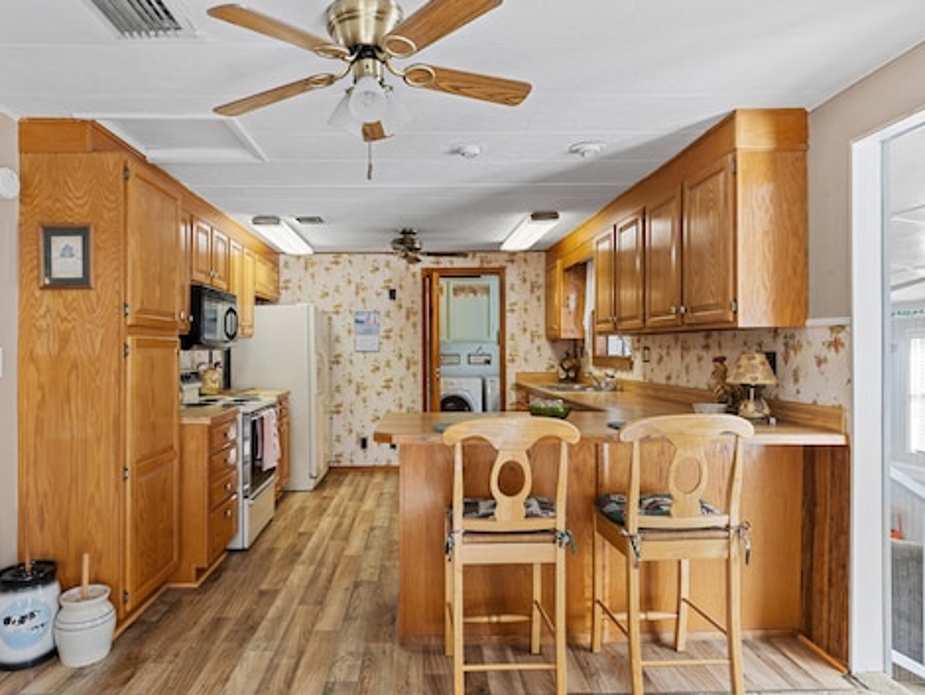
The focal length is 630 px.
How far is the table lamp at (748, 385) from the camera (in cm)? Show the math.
Opposite edges: (753, 349), (753, 421)
True span ~ 33.0 cm
Span in pixels = 421 - 349 = 72 px
Depth = focal length * true span / span in pixels = 630 * 33.0 / 72 = 288.8 cm
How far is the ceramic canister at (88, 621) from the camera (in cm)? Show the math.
Opposite edges: (81, 586), (81, 667)
True span ~ 33.7 cm
Span in pixels = 667 - 586 = 81 px
Depth = focal length * true span / span in pixels = 630 * 33.7 / 81 = 262.1 cm
